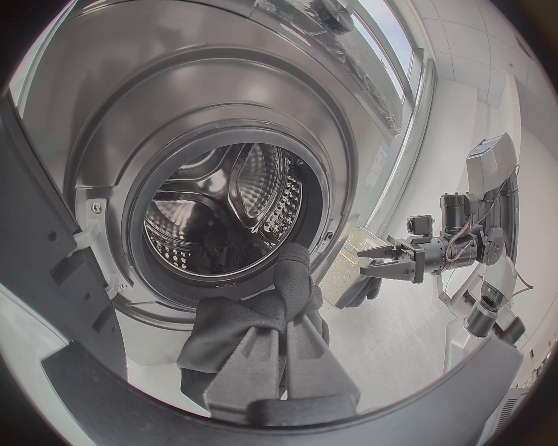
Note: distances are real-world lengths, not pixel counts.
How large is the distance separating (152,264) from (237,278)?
200mm

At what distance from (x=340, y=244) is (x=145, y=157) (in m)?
0.424

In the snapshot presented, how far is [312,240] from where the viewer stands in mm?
308

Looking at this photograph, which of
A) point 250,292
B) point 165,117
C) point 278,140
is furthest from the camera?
point 250,292

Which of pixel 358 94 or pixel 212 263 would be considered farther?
pixel 212 263

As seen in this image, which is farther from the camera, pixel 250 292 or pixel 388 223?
pixel 388 223

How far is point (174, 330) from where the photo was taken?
8.41 inches

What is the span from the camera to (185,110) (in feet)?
0.317

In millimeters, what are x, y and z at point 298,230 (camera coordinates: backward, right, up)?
(-337, 45, -16)

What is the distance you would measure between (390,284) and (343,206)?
1243 millimetres

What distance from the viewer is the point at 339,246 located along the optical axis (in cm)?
39.3

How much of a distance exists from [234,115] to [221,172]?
0.311m

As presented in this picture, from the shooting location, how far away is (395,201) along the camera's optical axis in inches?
63.93

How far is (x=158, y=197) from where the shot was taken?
13.96 inches

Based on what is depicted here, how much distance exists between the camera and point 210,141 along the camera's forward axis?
0.120 metres

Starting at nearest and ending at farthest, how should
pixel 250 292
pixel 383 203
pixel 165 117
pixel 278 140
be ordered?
pixel 165 117, pixel 278 140, pixel 250 292, pixel 383 203

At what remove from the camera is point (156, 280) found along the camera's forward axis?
0.159 m

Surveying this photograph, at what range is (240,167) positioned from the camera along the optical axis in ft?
1.420

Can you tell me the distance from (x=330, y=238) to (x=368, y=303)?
30.91 inches

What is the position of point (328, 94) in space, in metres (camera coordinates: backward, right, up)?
(-0.145, 0.062, 0.159)

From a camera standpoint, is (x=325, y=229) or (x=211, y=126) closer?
(x=211, y=126)

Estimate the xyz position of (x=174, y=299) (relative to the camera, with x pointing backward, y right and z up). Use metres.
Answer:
(-0.191, -0.162, -0.119)

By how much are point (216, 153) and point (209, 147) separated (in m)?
0.299
